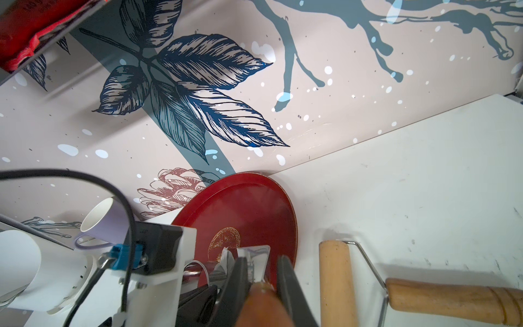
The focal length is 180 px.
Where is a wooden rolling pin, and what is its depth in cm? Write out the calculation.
Pixel: (336, 286)
Edge pixels: (320, 284), (352, 283)
Size in the image = sqrt((352 - 320)^2 + (284 - 283)^2) = 32 px
Physical size: about 3.7 cm
Depth = focal length * physical size / size in the image = 180 * 3.7 / 32 = 20.8 cm
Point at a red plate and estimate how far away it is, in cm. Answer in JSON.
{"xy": [240, 214], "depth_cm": 38.6}
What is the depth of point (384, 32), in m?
0.296
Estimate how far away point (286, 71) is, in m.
0.323
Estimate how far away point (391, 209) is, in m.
0.278
